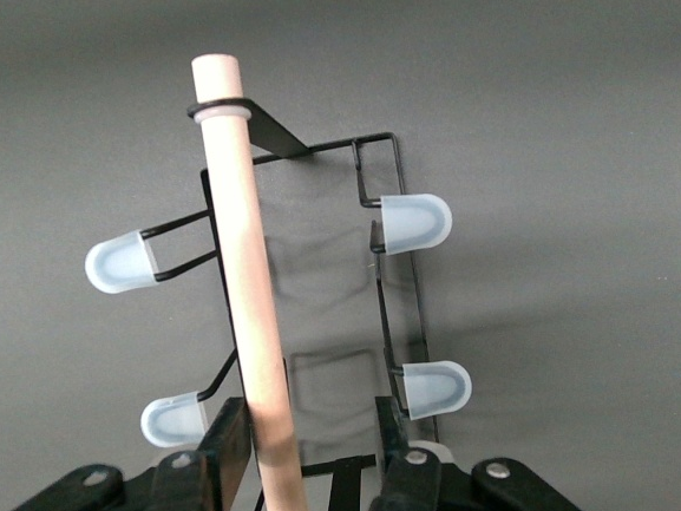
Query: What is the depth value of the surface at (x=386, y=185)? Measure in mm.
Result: Around 311 millimeters.
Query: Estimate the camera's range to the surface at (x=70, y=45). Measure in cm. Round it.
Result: About 31 centimeters.
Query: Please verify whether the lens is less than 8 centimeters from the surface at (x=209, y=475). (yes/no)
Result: No
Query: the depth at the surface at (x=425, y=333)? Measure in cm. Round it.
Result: About 32 centimeters.
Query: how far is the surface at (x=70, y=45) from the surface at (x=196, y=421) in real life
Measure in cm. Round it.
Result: It comes to 28 centimeters.
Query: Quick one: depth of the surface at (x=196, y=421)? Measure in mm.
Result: Maybe 170 millimeters.
